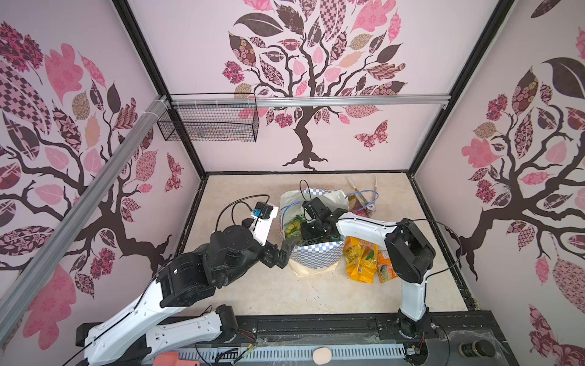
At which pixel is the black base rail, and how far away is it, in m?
(435, 347), 0.726 m
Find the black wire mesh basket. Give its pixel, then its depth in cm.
(214, 115), 95.7 cm
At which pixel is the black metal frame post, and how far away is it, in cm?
(144, 48), 76.8 cm
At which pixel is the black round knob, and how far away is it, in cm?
(483, 347), 63.7 cm
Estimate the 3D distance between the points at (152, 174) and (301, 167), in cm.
71.9
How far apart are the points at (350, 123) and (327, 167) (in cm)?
28.6
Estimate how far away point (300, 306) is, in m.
0.810
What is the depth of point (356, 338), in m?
0.744
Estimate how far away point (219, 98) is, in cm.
93.4
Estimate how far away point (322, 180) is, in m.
1.213
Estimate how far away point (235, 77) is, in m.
0.882
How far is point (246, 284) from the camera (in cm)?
86.9
